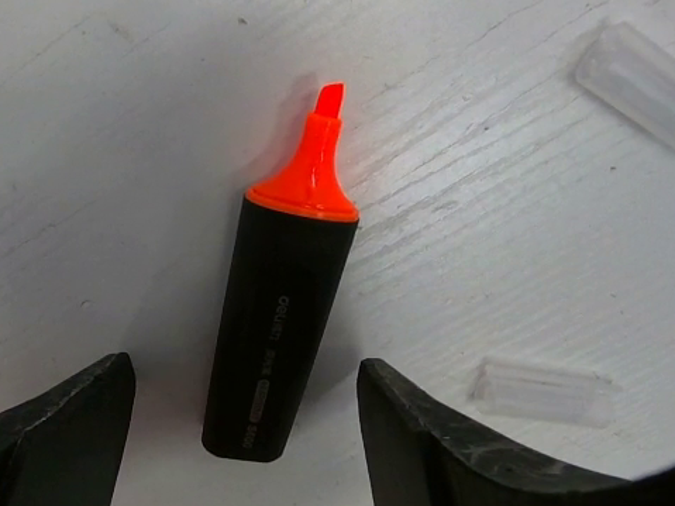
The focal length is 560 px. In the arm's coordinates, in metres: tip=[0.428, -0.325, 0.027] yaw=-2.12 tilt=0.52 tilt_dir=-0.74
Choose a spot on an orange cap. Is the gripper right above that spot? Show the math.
Orange cap: at (306, 189)
Going straight down, the gripper lands at: (242, 369)
Gap right in the picture ≈ 0.014 m
Gap up in the picture ≈ 0.050 m
Picture right, in the arm's axes = (cos(yaw), sin(yaw)) = (cos(-2.12), sin(-2.12)) = (-0.522, -0.853)
Picture up, in the arm's axes = (-sin(yaw), cos(yaw)) = (0.853, -0.522)
Move = gap right × picture right + gap up × picture up = 0.014 × (-0.522, -0.853) + 0.050 × (0.853, -0.522) = (0.035, -0.038) m
Target = tip + move = (0.428, -0.325) + (0.035, -0.038) = (0.463, -0.363) m
Distance to move = √(0.035² + (-0.038)²) = 0.052 m
Lined up (within 0.02 m)? 0.052 ≥ 0.02, so no
